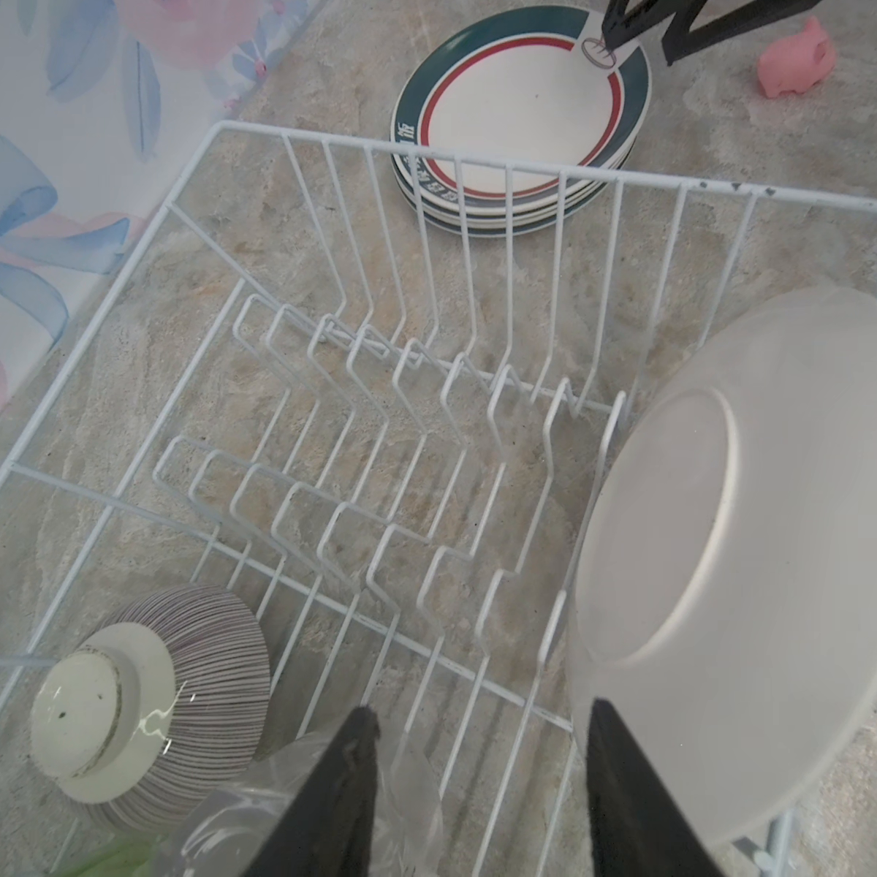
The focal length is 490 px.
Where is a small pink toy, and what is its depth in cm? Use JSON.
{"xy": [798, 59], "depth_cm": 32.0}
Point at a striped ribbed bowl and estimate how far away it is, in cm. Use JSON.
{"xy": [150, 707], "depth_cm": 21.6}
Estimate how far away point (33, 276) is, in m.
0.412
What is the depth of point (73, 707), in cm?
21.3
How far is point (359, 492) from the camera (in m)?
0.309
